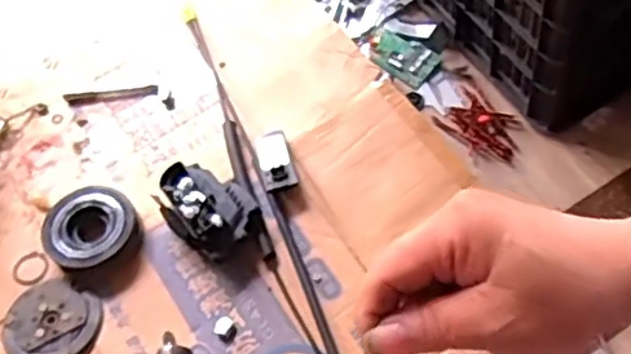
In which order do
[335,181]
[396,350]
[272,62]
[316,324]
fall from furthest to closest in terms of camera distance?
1. [272,62]
2. [335,181]
3. [316,324]
4. [396,350]

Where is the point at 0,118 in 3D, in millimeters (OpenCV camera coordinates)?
(-416, -79, 1039)

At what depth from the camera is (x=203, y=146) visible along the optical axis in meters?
0.951

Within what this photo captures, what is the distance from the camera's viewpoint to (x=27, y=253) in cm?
92.3

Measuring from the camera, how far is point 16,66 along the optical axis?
1076 millimetres

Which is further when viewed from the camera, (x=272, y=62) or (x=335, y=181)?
(x=272, y=62)

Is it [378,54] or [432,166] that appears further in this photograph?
[378,54]

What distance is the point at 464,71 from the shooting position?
3.158 feet

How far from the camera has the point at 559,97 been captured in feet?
2.705

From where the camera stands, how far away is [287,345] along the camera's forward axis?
798mm

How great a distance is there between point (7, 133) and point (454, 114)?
591 millimetres

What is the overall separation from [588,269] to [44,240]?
0.745m

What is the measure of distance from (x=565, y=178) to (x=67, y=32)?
72.2cm

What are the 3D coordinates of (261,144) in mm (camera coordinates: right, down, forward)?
(-65, -42, 928)

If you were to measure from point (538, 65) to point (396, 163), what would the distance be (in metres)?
0.205

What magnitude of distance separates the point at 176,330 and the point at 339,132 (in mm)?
301

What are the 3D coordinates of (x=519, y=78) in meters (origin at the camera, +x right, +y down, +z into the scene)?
(0.262, -0.128, 0.904)

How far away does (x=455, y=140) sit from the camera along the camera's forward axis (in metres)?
0.908

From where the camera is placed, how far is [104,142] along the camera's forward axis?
989 mm

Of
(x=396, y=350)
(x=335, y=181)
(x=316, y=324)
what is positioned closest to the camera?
(x=396, y=350)

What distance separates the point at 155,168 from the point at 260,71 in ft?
0.610

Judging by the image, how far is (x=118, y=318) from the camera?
2.808ft
